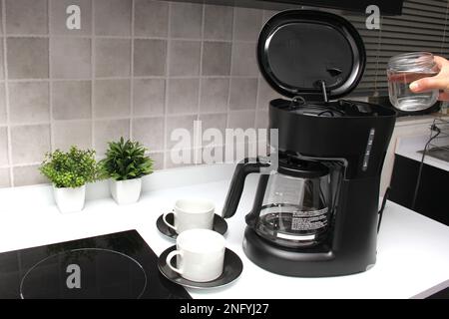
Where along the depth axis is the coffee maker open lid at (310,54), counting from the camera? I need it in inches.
49.9
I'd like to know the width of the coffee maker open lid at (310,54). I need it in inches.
7.8
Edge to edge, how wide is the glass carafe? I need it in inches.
6.1
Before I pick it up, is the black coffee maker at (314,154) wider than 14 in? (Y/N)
N
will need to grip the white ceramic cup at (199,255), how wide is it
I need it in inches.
3.4
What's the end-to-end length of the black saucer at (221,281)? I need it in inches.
5.4
